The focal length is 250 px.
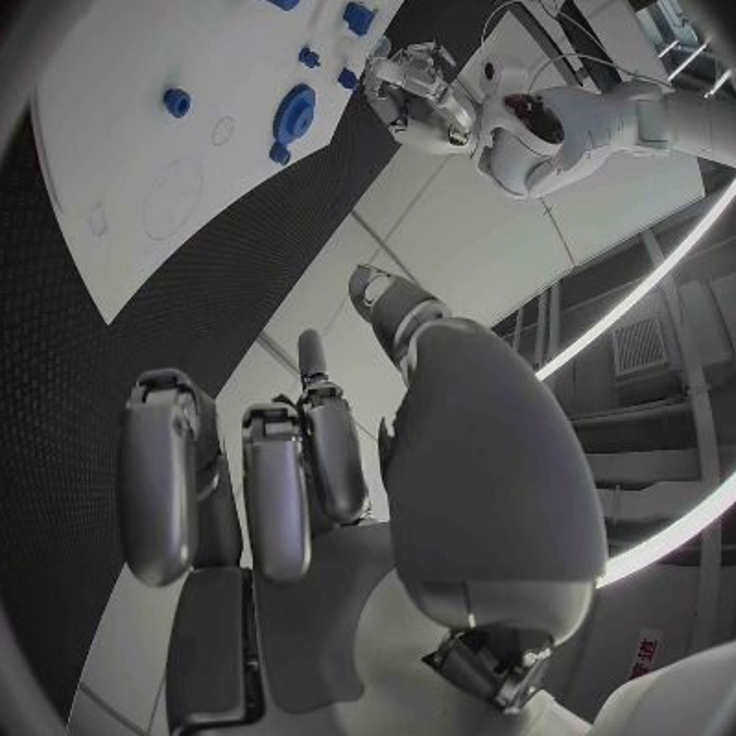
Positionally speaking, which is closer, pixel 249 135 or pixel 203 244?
pixel 249 135

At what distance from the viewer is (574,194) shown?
103.3 cm

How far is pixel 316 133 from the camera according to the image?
0.304m

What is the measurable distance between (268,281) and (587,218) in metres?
1.719

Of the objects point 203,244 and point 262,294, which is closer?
point 203,244

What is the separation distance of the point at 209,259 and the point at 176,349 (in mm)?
129

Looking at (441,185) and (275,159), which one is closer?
(275,159)

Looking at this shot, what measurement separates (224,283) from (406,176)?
1.391m

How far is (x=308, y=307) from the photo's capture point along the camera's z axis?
4.611 ft

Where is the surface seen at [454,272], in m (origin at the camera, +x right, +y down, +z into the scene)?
(0.544, -0.491, 1.485)

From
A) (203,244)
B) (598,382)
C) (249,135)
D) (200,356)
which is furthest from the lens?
(598,382)

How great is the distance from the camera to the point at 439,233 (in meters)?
1.432

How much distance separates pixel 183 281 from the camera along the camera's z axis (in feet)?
0.798

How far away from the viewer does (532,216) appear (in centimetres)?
119.0

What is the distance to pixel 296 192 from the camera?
1.325 ft

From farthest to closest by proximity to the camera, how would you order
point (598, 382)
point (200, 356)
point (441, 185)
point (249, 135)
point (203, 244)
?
point (598, 382)
point (441, 185)
point (200, 356)
point (203, 244)
point (249, 135)

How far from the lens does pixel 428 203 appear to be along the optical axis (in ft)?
4.564

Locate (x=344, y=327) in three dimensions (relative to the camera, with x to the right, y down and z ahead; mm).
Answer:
(-144, -195, 1493)

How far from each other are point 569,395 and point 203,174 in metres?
3.063

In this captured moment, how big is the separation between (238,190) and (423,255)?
4.707ft

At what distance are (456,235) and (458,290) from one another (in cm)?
28.5

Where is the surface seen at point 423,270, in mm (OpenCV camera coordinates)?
(354, -509, 1550)

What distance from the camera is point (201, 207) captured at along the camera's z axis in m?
0.194
